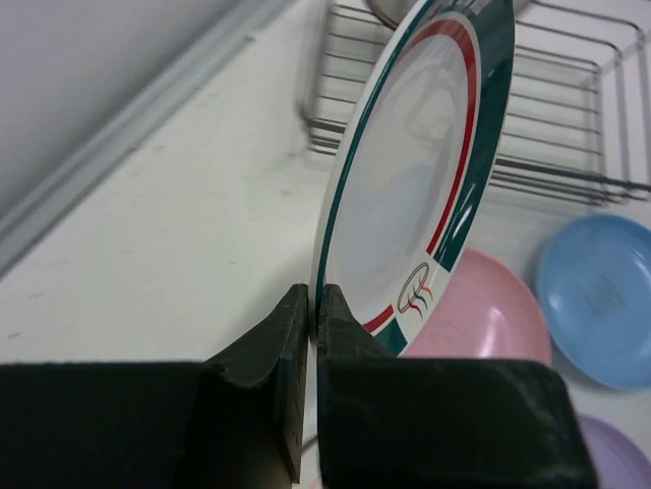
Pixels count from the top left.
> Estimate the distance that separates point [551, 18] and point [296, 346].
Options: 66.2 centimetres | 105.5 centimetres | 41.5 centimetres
66.2 centimetres
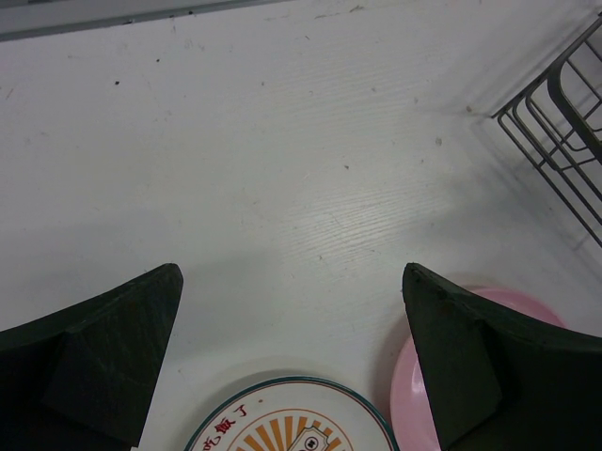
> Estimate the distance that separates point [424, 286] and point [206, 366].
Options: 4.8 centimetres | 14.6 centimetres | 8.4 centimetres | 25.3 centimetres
25.3 centimetres
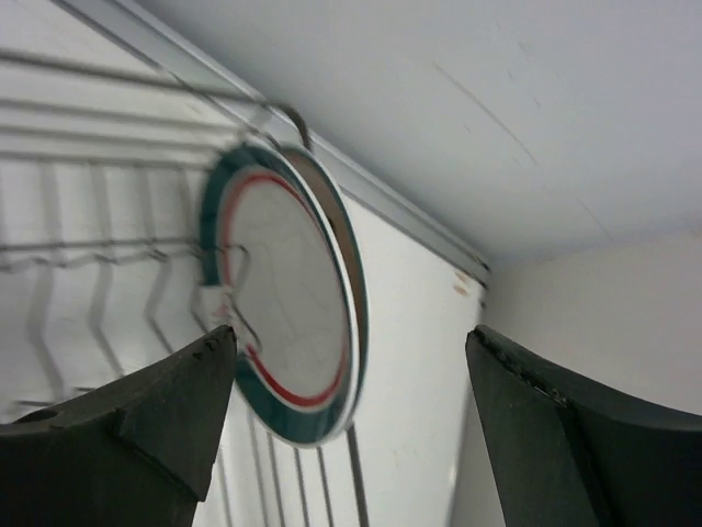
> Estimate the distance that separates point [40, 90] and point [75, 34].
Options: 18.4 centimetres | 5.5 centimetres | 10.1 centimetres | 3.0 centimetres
5.5 centimetres
